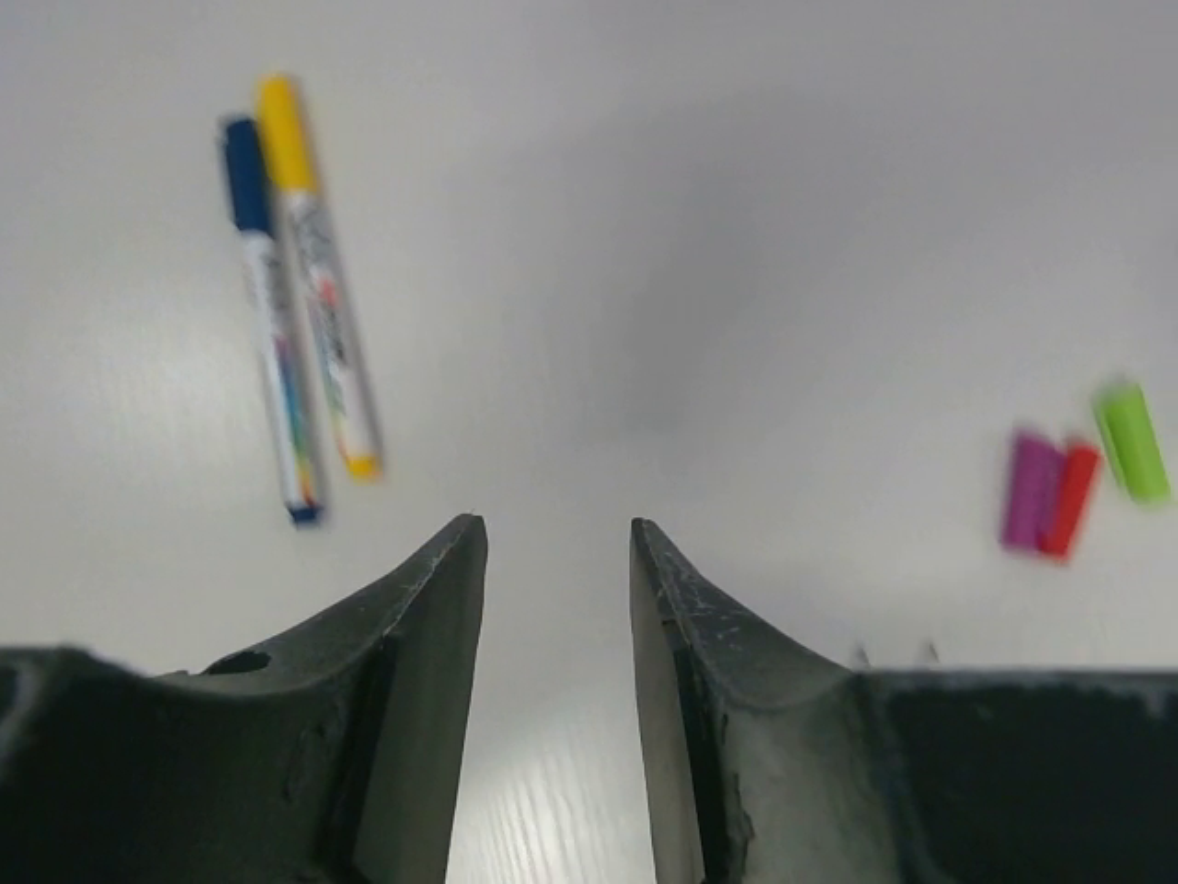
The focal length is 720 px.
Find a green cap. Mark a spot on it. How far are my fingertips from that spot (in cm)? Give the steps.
Where the fingertips would meet: pixel (592, 538), depth ≈ 14.9 cm
Green cap: pixel (1123, 415), depth ≈ 25.0 cm
Ahead = object depth - fingertip depth = 25.0 - 14.9 = 10.1 cm
Right of the fingertips ≈ 18.7 cm
Down from the fingertips ≈ -3.0 cm
Straight-line distance = √(ahead² + right² + down²) = √(10.1² + 18.7² + (-3.0)²) = 21.5 cm
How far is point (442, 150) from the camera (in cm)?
25.6
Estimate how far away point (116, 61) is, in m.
0.255
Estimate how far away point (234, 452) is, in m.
0.247
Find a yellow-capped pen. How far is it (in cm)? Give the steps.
Pixel: (280, 118)
Opposite edges: (268, 78), (369, 480)
Span in pixels = √((369 - 268)² + (480 - 78)²) = 414 px
Physical span ≈ 14.5 cm
Depth = focal length · physical span / span in pixels = 720 · 14.5 / 414 = 25.2 cm
